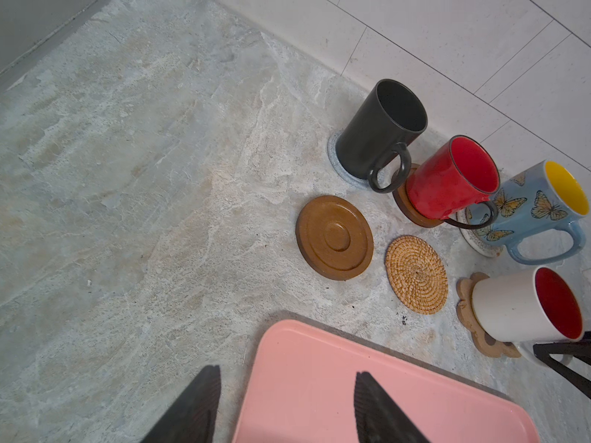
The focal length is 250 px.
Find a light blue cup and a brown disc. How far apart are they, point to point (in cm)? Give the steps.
Light blue cup: at (540, 200), depth ≈ 33.9 cm
Brown disc: at (334, 234), depth ≈ 33.1 cm
Difference in the image plane ≈ 28.7 cm
Depth difference = 33.9 - 33.1 = 0.8 cm
Straight-line distance = √(difference in the image plane² + depth difference²) = √(28.7² + 0.8²) = 28.7 cm
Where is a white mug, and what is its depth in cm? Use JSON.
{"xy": [526, 306], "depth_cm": 30.1}
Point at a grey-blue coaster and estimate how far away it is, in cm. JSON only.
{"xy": [361, 183], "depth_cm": 38.7}
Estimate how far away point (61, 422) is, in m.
0.192
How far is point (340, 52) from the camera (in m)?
0.479
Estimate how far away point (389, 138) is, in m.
0.312
